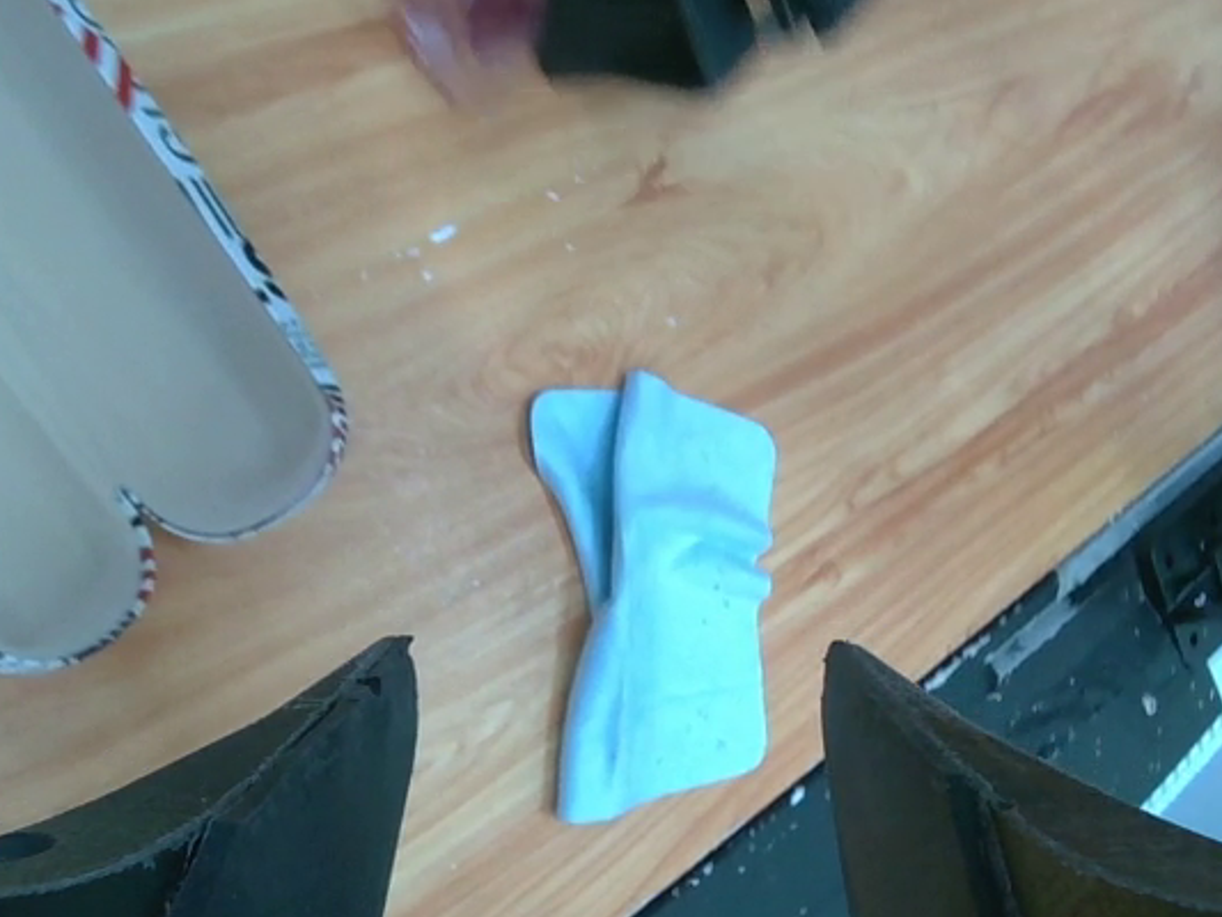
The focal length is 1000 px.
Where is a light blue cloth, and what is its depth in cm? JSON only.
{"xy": [659, 464], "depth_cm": 31.2}
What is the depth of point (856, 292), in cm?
36.0
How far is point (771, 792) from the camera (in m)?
0.340
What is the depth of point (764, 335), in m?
0.339
